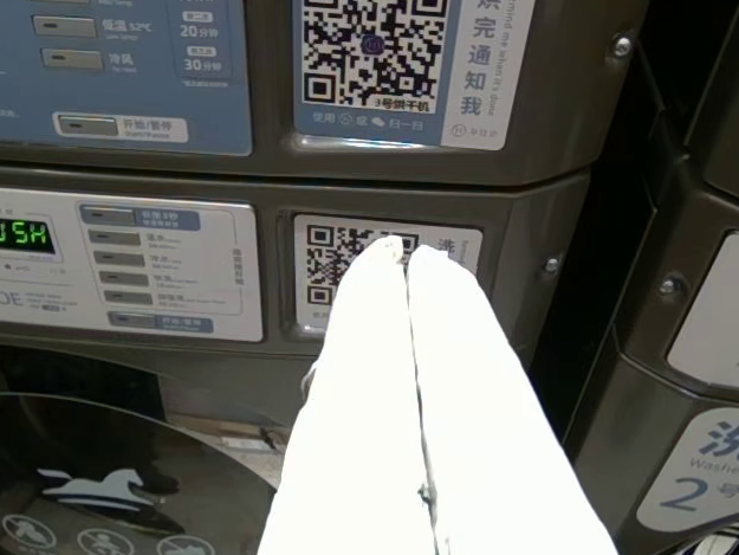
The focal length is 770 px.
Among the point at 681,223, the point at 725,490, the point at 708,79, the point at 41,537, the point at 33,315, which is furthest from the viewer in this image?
the point at 41,537

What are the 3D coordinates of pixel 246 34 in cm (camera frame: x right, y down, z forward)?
(-5.3, -10.3, 33.4)

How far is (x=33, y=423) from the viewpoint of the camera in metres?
0.590

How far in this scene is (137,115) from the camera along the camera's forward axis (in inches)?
14.20

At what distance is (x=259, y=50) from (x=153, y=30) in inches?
1.79

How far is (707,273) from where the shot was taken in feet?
1.389

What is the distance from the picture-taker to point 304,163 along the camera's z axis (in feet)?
1.244

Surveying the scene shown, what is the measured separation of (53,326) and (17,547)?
36.3 centimetres

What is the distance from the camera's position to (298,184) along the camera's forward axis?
39.0 cm

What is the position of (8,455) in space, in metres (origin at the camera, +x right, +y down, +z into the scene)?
(-0.299, 0.147, 0.624)

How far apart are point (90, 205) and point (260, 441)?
23.2 centimetres

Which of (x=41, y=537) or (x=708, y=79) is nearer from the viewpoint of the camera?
(x=708, y=79)

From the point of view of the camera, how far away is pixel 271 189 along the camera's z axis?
0.391 m

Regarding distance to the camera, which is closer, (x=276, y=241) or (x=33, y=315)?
(x=276, y=241)

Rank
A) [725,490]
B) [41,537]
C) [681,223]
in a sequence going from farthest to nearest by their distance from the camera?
[41,537] → [725,490] → [681,223]

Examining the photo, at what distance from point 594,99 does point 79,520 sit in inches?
21.75

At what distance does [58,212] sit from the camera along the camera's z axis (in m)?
0.404

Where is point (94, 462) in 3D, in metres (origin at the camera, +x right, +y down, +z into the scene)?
(-0.224, 0.149, 0.613)

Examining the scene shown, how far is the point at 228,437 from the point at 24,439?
0.183 m

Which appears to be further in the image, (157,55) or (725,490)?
(725,490)

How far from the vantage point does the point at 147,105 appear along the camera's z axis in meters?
0.357

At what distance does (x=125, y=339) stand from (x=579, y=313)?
0.972 ft

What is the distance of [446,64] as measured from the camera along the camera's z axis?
345 millimetres
